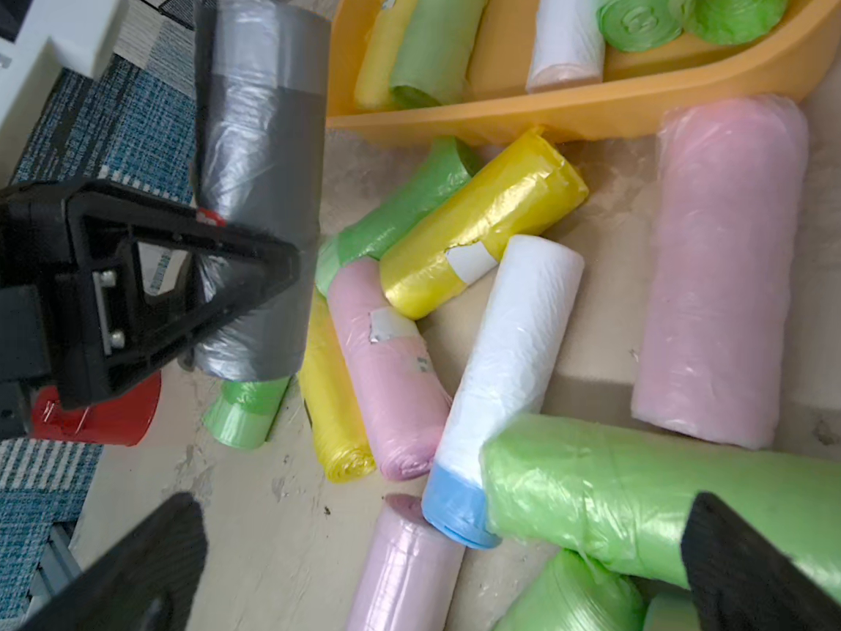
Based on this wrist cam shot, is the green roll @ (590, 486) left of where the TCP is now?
No.
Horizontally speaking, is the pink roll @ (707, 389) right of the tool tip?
Yes.
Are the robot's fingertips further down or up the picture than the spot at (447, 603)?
In the picture, the robot's fingertips appear further up.
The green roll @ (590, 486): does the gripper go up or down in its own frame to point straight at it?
In the end effector's frame, pointing straight at the green roll @ (590, 486) requires the gripper to move down.
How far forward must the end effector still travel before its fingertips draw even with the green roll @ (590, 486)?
The forward offset of the green roll @ (590, 486) from the gripper's fingertips along the gripper's axis is 7.4 cm.
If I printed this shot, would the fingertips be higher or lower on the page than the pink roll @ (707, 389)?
The fingertips are lower in the shot.
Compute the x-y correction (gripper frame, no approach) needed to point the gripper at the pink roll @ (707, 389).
To line the gripper up with the pink roll @ (707, 389) in its own frame, it should move 10.0 cm to the right and 4.2 cm down.
